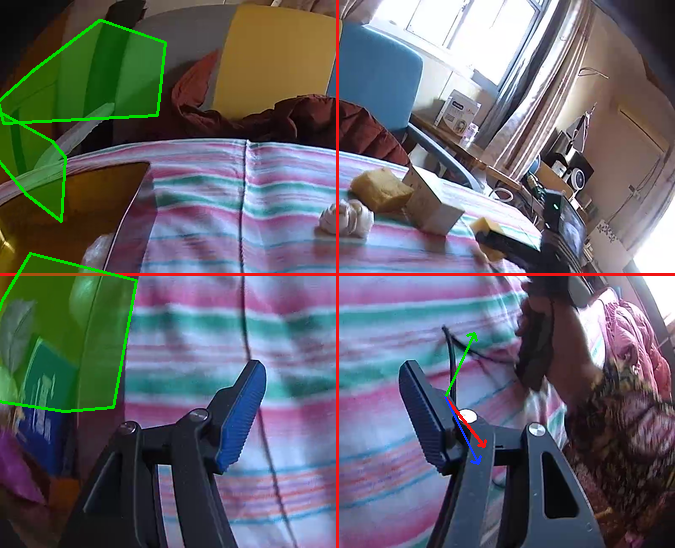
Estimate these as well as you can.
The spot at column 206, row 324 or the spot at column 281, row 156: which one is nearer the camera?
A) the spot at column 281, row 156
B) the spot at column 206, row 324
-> B) the spot at column 206, row 324
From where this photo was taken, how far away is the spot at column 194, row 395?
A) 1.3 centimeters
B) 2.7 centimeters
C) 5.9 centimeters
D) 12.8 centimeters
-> D) 12.8 centimeters
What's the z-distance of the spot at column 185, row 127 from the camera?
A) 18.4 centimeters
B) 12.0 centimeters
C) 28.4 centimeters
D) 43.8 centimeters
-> D) 43.8 centimeters
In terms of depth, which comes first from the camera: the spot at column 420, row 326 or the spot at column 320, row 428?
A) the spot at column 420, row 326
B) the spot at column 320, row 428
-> B) the spot at column 320, row 428
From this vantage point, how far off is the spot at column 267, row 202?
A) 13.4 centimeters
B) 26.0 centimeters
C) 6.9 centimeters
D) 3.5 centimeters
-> B) 26.0 centimeters
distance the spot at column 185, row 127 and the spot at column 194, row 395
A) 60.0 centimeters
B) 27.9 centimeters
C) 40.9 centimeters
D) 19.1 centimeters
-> A) 60.0 centimeters
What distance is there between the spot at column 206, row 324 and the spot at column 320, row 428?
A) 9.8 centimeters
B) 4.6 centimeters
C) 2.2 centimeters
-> A) 9.8 centimeters
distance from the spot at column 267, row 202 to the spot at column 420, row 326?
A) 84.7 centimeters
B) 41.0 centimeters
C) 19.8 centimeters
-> C) 19.8 centimeters
